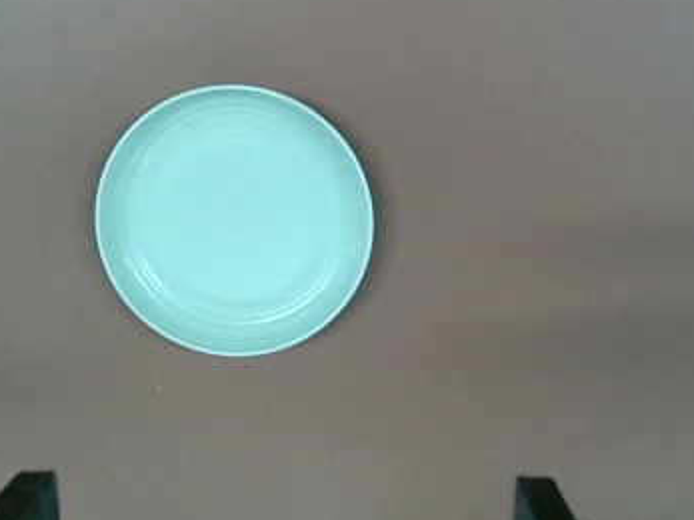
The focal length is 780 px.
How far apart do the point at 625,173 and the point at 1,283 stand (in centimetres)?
47.8

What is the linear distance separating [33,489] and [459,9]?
472 millimetres

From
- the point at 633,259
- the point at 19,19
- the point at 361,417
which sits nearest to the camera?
the point at 19,19

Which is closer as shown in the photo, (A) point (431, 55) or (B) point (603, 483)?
(A) point (431, 55)

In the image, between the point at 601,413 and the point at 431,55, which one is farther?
the point at 601,413

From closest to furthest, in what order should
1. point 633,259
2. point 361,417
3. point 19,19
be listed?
point 19,19 → point 633,259 → point 361,417

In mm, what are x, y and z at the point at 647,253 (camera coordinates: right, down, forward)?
(225, -6, 581)

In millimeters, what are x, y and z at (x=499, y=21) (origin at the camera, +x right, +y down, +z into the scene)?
(108, -169, 538)

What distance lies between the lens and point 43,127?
0.563 m

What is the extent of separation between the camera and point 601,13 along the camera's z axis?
536 millimetres

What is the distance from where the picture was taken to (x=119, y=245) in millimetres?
570

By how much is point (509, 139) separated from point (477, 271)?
0.102 metres

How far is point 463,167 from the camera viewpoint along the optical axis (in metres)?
0.566

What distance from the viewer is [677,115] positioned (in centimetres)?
55.3

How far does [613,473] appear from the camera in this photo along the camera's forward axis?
0.628 meters

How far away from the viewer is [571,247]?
22.84 inches

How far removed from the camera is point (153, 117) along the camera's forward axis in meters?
0.537

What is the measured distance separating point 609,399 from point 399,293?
7.34 inches

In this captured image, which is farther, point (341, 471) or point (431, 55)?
point (341, 471)

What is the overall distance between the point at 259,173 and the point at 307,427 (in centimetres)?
20.7

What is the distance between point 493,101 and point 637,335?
0.213 meters

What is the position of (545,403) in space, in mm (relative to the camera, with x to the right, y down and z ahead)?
(155, 111, 613)

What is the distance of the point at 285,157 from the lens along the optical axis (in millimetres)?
560
